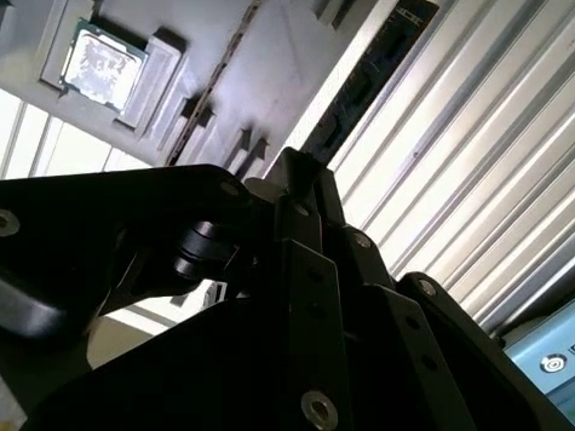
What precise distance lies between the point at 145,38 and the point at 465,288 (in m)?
0.26

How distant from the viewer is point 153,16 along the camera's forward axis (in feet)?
0.79

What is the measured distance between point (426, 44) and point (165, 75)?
0.458ft

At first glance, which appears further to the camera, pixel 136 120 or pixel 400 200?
pixel 400 200

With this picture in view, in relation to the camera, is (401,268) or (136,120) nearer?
(136,120)

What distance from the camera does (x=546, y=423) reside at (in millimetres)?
85

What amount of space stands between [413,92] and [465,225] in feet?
0.32

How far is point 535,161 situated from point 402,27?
0.20 m

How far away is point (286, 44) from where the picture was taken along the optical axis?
0.812 ft

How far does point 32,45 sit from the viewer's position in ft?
0.81

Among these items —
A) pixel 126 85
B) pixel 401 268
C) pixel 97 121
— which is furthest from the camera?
pixel 401 268

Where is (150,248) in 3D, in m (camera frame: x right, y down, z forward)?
(-0.028, 0.007, 0.097)

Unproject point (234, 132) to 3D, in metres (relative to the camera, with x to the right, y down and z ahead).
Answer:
(-0.030, -0.047, 0.272)

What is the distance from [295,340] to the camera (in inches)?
2.84

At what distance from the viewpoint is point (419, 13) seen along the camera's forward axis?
129mm

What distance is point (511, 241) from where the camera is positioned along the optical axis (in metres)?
0.32

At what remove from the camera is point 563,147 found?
28.3cm

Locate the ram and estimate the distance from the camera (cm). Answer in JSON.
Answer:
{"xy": [371, 79], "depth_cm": 13.9}
